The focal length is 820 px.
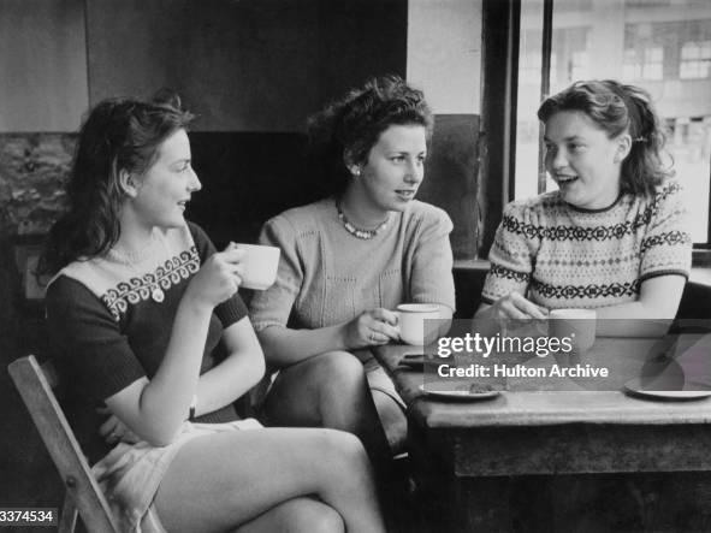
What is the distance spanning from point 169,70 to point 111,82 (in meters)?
0.22

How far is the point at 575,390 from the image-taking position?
45.9 inches

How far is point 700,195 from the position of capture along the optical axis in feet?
7.52

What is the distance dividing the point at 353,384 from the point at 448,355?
11.2 inches

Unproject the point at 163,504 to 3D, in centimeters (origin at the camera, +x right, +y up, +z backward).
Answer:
(-29, -36, -123)

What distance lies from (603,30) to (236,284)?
5.06 ft

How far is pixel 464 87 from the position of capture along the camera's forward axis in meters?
2.37

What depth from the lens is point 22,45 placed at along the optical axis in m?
2.80

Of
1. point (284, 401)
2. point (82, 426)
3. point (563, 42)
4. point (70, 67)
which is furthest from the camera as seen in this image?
point (70, 67)

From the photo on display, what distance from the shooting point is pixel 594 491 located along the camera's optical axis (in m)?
1.14

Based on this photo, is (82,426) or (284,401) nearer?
(82,426)

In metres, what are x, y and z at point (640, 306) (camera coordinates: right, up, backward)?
(0.59, -0.08, -1.70)

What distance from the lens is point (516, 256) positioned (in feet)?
6.15

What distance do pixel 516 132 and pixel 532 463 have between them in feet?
5.17

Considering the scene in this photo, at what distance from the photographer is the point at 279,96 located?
312 centimetres

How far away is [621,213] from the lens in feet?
6.02

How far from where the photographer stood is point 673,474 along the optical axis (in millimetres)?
1131

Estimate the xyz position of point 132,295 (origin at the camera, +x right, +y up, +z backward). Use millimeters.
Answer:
(-373, -48, -1376)

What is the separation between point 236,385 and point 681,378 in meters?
0.74

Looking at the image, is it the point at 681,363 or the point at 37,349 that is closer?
the point at 681,363

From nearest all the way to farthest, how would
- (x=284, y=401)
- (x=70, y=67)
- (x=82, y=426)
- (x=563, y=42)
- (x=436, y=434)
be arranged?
(x=436, y=434) → (x=82, y=426) → (x=284, y=401) → (x=563, y=42) → (x=70, y=67)

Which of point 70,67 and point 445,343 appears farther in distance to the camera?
point 70,67

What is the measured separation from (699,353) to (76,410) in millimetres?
1058
